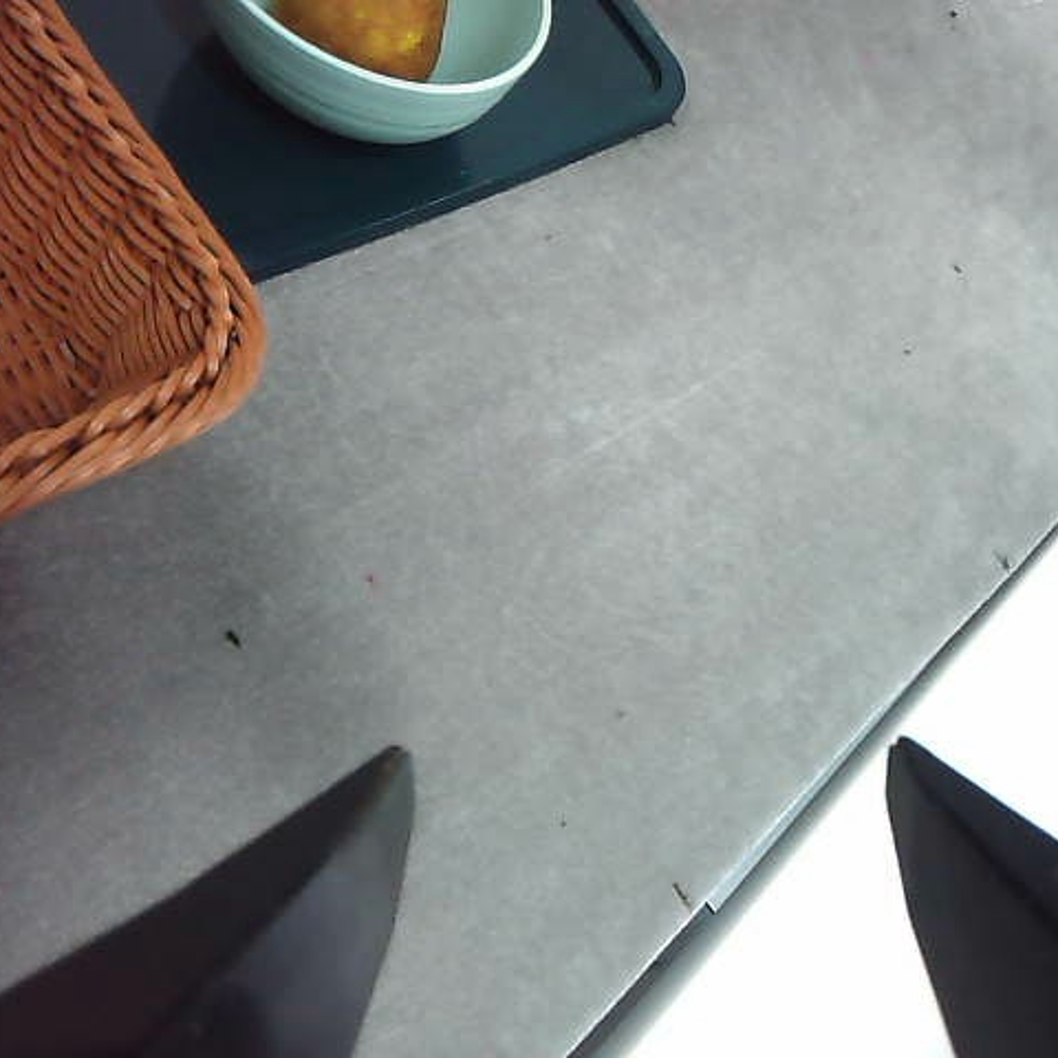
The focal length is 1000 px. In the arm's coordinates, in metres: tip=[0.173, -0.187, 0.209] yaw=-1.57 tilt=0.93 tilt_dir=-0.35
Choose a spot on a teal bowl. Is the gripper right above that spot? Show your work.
Teal bowl: pixel (492, 42)
Going straight down, the gripper lands at: (376, 938)
Offset right in the image ≈ -0.005 m (measured in the arm's xy plane; from this camera angle, the point appears right of the landing spot)
Offset up in the image ≈ 0.305 m
Image right, in the arm's axes = (cos(yaw), sin(yaw)) = (cos(-1.57), sin(-1.57)) = (0.001, -1.000)
Image up, in the arm's axes = (-sin(yaw), cos(yaw)) = (1.000, 0.001)
Move = offset right × image right + offset up × image up = -0.005 × (0.001, -1.000) + 0.305 × (1.000, 0.001) = (0.305, 0.005) m
New position = tip + move = (0.173, -0.187) + (0.305, 0.005) = (0.478, -0.182) m
Length of the move = √(0.305² + 0.005²) = 0.305 m
Lined up (within 0.02 m)? 0.305 ≥ 0.02, so no
